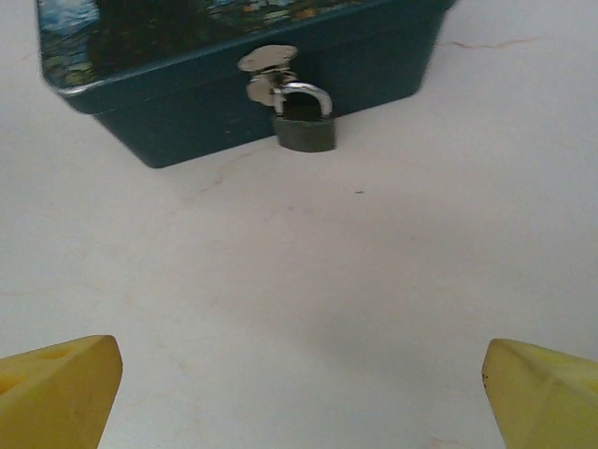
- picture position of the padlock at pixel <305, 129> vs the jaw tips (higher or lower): higher
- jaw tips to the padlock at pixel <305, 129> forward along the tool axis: 116 mm
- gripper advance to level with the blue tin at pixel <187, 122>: 110 mm
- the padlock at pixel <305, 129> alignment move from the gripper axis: 1 mm to the right, 32 mm up
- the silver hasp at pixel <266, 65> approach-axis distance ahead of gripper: 95 mm
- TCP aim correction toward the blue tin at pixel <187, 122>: 55 mm to the left, 37 mm up
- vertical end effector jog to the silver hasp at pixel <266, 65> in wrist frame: 63 mm up
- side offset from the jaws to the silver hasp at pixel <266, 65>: 15 mm to the left
